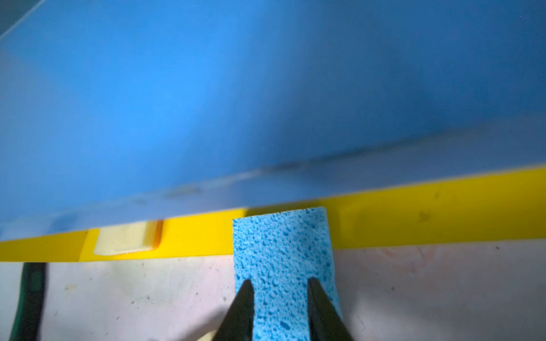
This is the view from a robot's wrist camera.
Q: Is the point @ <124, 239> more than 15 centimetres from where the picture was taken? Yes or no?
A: yes
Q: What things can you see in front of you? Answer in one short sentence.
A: I can see a big blue panel across the top, a yellow strip below it, a blue speckled sponge-like piece, a cream block, part of a dark curved object, a beige item at the bottom edge and two dark gripper tips.
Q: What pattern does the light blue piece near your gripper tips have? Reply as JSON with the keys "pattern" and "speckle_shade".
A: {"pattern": "speckled", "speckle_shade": "darker blue"}
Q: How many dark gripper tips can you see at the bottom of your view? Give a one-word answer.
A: Two
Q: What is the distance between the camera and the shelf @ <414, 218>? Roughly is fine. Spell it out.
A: thirteen centimetres
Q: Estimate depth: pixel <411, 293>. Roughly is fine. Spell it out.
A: thirteen centimetres
